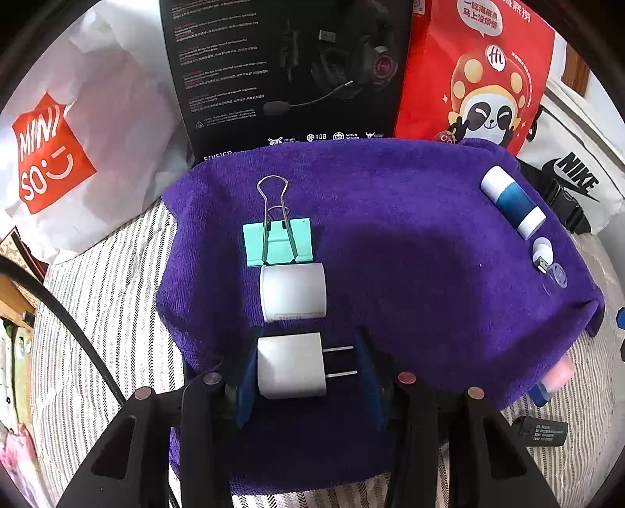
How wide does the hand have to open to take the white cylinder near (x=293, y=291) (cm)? 3.1 cm
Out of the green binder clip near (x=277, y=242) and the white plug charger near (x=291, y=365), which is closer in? the white plug charger
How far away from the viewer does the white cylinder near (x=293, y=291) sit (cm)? 11.1 cm
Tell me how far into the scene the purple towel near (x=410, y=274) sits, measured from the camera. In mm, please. 145 mm
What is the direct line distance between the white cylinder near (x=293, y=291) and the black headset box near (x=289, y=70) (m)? 0.178 m
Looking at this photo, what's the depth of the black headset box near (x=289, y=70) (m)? 0.146 m
